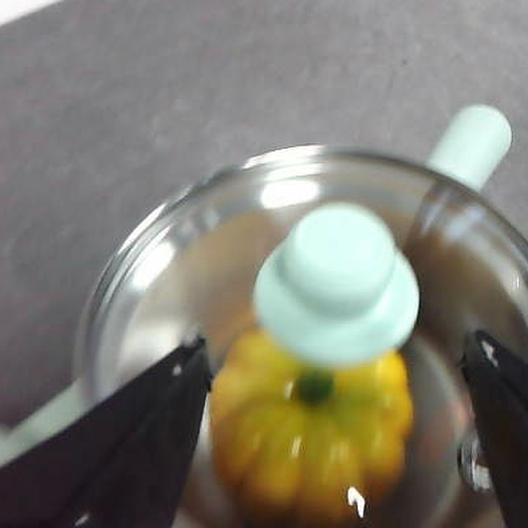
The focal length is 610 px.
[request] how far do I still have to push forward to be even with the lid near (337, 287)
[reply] 1.6 in
